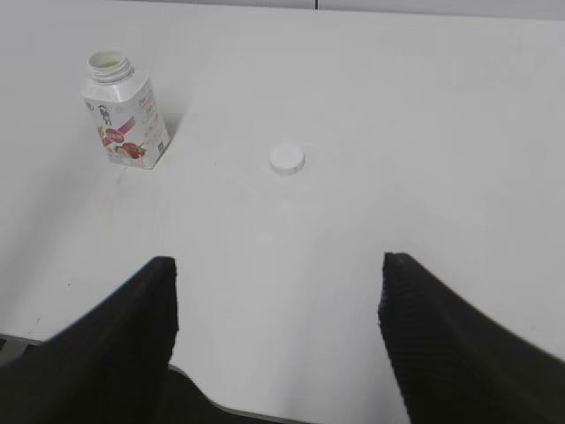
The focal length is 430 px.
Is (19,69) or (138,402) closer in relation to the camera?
(138,402)

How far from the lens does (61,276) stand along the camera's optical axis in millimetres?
395

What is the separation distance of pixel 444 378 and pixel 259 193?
14.87 inches

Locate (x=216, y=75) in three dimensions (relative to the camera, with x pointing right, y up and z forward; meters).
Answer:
(-0.090, 0.158, 0.572)

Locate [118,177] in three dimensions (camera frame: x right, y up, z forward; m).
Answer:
(-0.179, 0.020, 0.468)

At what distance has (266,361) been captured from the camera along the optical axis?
336 millimetres

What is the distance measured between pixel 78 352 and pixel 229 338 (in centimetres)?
28.8

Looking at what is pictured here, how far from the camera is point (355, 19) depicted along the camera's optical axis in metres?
0.64

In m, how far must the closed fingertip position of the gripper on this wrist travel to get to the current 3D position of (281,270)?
0.27

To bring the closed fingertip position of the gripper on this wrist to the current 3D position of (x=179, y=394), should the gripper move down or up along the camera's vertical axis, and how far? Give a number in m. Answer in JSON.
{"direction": "down", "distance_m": 0.118}

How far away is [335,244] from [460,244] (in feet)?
0.38

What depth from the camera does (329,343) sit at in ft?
1.13

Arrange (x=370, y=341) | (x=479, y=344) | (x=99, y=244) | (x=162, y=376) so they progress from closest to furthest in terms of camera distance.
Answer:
1. (x=479, y=344)
2. (x=162, y=376)
3. (x=370, y=341)
4. (x=99, y=244)

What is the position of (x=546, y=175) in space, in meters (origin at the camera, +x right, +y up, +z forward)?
(0.273, 0.021, 0.457)

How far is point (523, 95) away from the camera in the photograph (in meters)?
0.53

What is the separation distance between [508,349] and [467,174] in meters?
0.42

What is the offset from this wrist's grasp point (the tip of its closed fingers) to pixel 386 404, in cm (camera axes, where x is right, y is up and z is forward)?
(7.4, -12.5, 19.5)

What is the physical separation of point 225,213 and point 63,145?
218 millimetres

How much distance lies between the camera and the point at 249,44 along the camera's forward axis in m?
0.61

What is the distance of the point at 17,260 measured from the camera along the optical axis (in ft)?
1.34

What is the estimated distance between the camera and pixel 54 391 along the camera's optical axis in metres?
0.06

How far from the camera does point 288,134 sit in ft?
1.66

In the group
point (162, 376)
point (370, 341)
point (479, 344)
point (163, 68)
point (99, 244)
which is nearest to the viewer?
point (479, 344)

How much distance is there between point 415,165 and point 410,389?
39.4 cm

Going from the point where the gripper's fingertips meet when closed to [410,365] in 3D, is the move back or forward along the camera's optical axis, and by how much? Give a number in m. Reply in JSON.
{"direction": "back", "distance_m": 0.021}

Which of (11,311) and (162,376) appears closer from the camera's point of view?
(162,376)

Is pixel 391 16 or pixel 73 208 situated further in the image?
pixel 391 16
